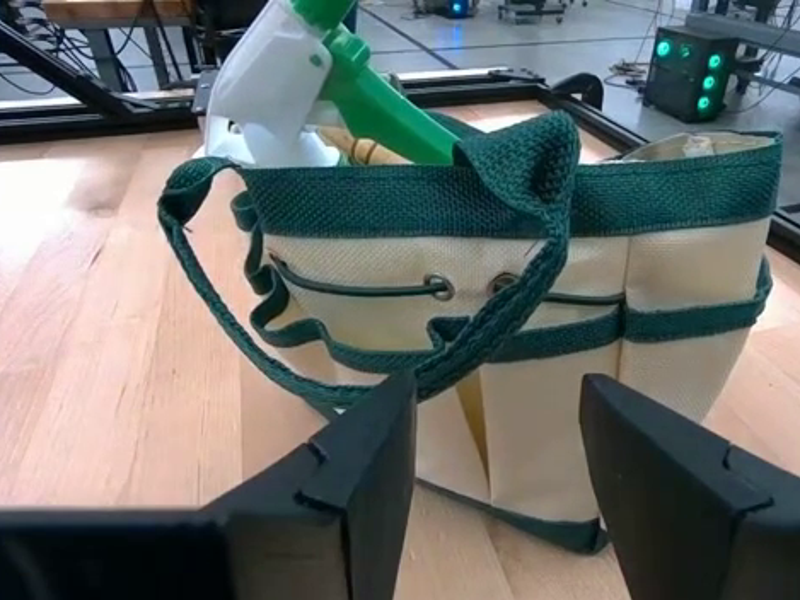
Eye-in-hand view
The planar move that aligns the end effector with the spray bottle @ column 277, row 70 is 62 millimeters left and 64 millimeters up.
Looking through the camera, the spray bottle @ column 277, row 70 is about 158 millimeters away.
